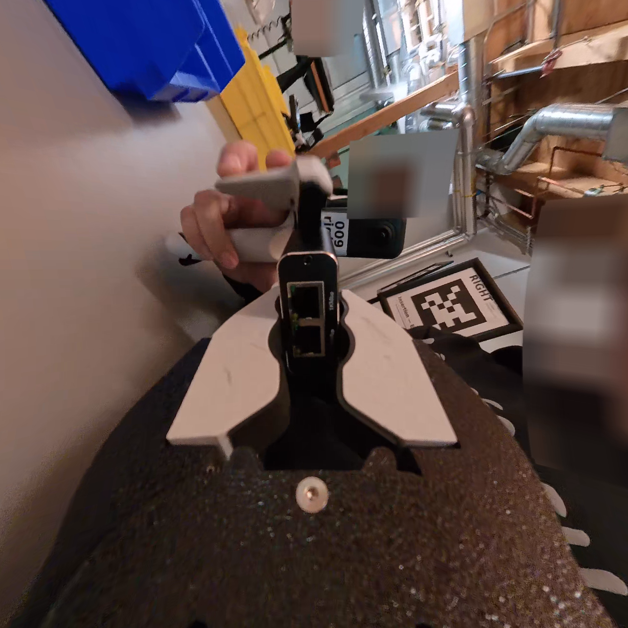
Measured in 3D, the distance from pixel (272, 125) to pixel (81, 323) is 0.66 metres.
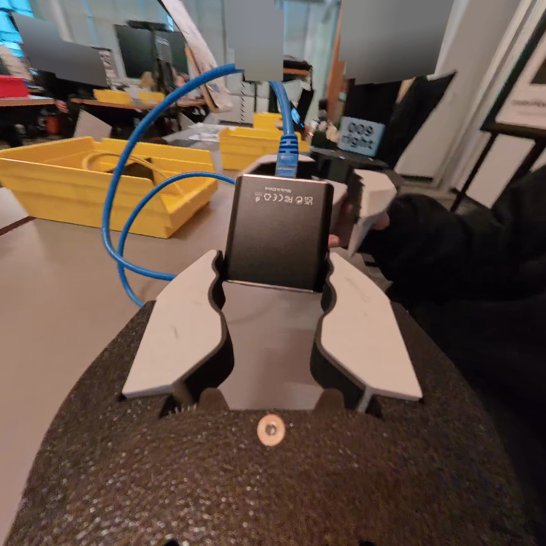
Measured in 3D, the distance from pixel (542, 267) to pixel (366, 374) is 0.30 metres.
